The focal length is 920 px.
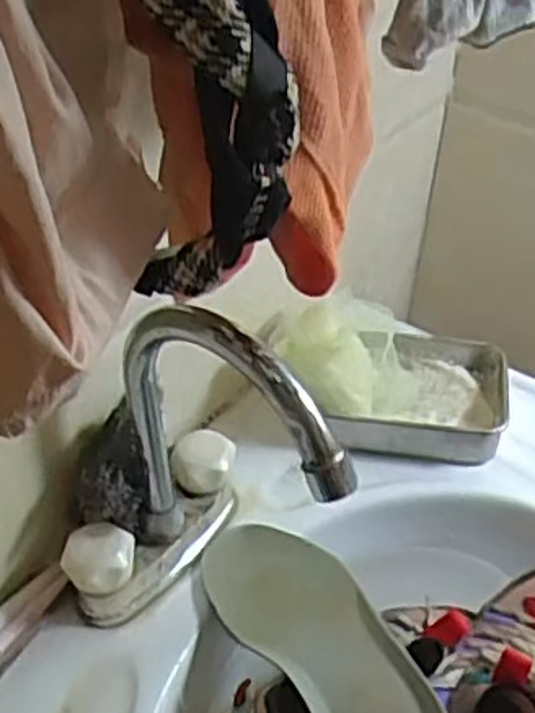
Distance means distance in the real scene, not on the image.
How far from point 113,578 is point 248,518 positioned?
0.410 ft

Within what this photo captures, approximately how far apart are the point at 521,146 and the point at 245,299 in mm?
280

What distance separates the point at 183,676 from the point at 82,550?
0.10 meters

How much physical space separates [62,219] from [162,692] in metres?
0.35

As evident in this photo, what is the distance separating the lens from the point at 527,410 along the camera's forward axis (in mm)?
708

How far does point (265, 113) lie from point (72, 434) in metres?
0.33

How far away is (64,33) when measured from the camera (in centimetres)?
26.7

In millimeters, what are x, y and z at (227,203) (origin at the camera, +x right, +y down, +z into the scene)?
(-13, -50, 303)

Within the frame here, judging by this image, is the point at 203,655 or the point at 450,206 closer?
the point at 203,655

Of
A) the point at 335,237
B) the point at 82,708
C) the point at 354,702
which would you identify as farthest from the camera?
the point at 82,708

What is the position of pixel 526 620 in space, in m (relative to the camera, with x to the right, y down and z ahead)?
(0.155, 0.158, 0.551)

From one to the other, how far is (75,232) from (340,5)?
0.16 meters

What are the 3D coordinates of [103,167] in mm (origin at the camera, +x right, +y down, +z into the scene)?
(-51, -59, 291)

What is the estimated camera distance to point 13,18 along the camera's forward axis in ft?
0.82

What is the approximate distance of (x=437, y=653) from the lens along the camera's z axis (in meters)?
0.52

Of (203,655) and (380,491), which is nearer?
(203,655)

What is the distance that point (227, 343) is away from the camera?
1.416 feet

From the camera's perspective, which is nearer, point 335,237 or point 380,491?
point 335,237

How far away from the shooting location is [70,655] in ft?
1.81

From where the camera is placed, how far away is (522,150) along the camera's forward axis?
78.4 centimetres

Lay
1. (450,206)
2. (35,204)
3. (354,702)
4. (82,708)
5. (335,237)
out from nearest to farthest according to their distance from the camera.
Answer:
(35,204) < (335,237) < (354,702) < (82,708) < (450,206)

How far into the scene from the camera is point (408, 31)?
0.43 meters

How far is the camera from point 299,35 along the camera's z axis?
13.69 inches
